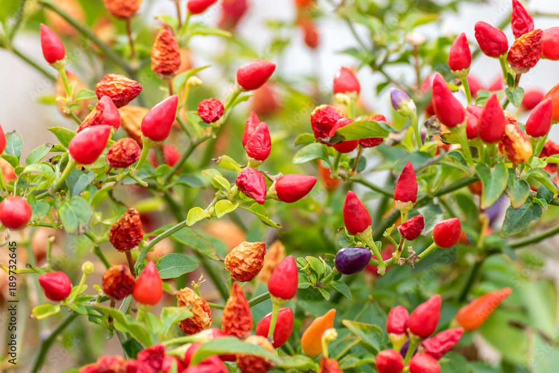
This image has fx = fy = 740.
1. Could you tell me whether the red chili pepper at (481, 309) would fit into a gap 22 mm wide?
Yes.
2. Looking at the picture, what's the actual width of the green stem at (273, 320)? I need it in millimetres.
3
3. Estimate the physical length of the green stem at (273, 320) from the picture. I need it in millimetres.
17
4. How long is the red chili pepper at (481, 309), measured along its longest visible side? I need it in millimetres.
31
